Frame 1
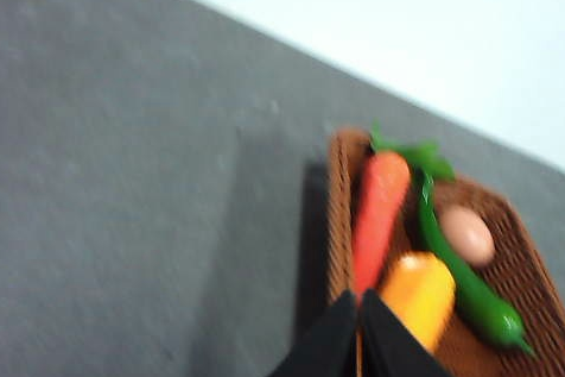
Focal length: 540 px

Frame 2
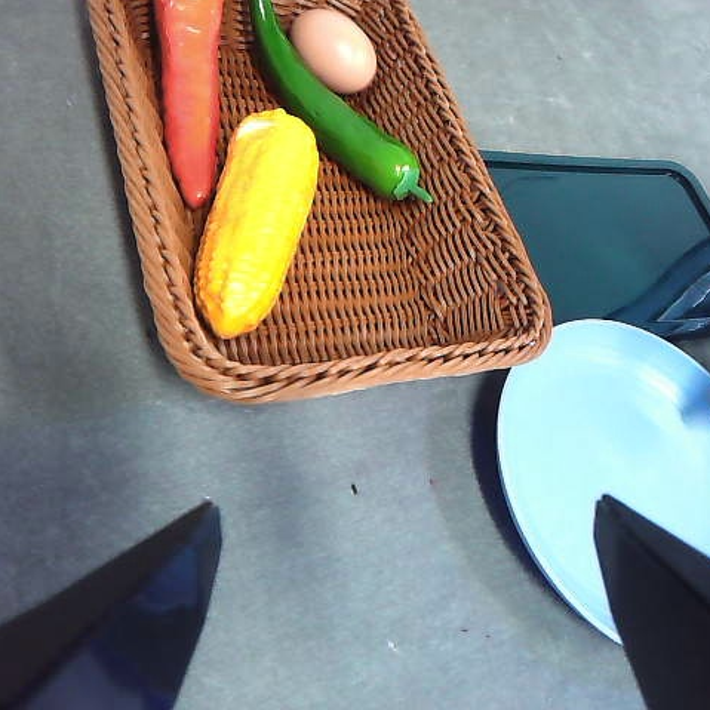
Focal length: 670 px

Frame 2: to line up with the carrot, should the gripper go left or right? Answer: left
